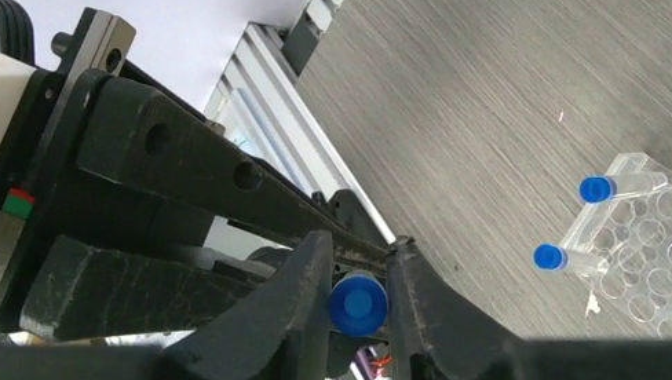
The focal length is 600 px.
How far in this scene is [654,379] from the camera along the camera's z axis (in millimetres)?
32

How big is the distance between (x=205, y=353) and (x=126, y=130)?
71 mm

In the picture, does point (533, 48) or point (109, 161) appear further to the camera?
point (533, 48)

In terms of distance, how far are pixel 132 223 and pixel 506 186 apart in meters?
0.307

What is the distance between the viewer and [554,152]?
1.261ft

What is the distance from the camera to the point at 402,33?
18.59 inches

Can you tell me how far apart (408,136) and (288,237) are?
0.315 m

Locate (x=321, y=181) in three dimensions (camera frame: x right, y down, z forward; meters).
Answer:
(-0.012, -0.009, 0.555)

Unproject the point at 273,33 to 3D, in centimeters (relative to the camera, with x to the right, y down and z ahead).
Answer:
(-6.5, -16.4, 62.4)

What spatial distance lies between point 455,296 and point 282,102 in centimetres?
50.9

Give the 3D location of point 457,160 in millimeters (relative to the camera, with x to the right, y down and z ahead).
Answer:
(92, -22, 443)

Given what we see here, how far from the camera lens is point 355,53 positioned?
1.676 feet

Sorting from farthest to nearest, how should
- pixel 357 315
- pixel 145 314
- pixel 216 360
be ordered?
pixel 145 314 > pixel 357 315 > pixel 216 360

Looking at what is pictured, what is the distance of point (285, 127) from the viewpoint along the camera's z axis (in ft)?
1.927

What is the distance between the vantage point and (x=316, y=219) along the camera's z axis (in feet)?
0.588

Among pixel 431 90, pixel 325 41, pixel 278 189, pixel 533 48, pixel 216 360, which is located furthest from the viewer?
pixel 325 41

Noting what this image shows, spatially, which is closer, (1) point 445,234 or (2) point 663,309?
(2) point 663,309

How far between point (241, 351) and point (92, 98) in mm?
84

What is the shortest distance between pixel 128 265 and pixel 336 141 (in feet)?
1.337

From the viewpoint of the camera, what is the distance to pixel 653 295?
341mm

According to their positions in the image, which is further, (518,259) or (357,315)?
(518,259)

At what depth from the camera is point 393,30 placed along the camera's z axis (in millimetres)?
479

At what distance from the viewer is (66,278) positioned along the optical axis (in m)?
0.130
